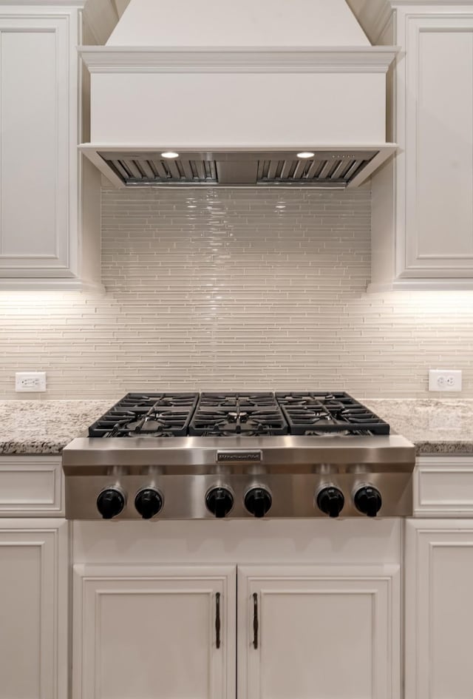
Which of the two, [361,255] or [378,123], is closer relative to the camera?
[378,123]

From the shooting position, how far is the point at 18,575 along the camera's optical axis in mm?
1425

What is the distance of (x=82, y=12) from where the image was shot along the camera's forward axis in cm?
173

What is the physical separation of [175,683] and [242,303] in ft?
4.33

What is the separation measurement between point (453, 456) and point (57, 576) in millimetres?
1153

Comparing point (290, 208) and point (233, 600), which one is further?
point (290, 208)

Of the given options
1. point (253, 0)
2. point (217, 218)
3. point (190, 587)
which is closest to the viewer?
point (190, 587)

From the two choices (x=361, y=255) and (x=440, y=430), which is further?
(x=361, y=255)

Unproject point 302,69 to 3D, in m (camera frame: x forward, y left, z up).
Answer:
(1.63, -0.21, 0.89)

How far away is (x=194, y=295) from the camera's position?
2.10 m

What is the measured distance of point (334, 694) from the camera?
143cm

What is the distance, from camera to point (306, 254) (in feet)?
6.88

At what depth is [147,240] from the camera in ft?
6.84

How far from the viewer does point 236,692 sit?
1.43 meters

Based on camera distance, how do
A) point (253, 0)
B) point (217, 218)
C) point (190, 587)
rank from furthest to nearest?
point (217, 218) → point (253, 0) → point (190, 587)

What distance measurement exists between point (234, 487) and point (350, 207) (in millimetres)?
1273

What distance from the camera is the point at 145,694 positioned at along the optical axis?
55.9 inches

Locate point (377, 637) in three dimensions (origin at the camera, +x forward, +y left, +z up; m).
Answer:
(1.42, -0.39, -0.80)

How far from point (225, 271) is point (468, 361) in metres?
1.05

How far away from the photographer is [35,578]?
1427mm

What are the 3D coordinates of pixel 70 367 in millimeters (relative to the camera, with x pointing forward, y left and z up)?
(2086, 674, -72)

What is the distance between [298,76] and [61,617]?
1762 mm

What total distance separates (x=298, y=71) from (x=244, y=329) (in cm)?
95
